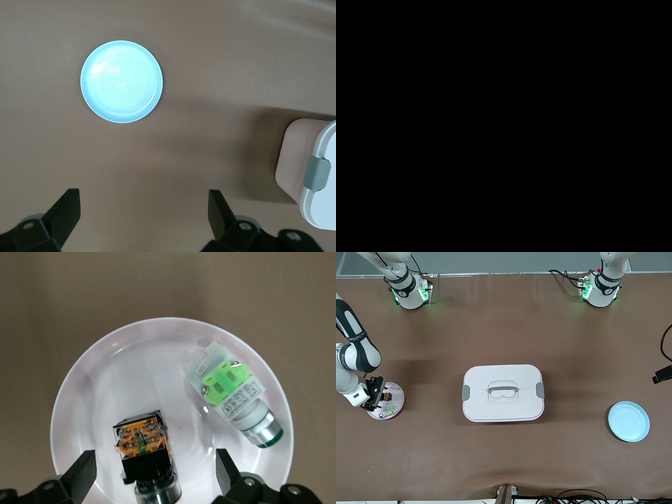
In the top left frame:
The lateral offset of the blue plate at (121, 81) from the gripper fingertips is 7 centimetres left.
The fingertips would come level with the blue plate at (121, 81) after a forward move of 35 centimetres.
